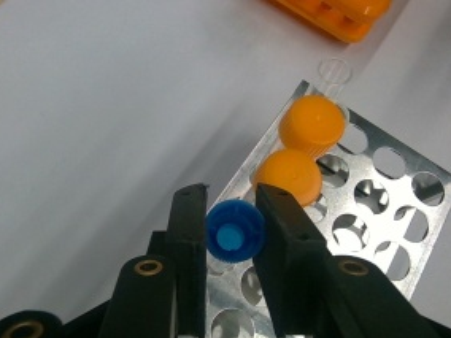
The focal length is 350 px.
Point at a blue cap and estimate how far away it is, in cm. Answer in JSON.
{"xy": [234, 219], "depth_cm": 8.9}
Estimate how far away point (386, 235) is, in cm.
16.6
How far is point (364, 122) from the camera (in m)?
0.187
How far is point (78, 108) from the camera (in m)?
0.253
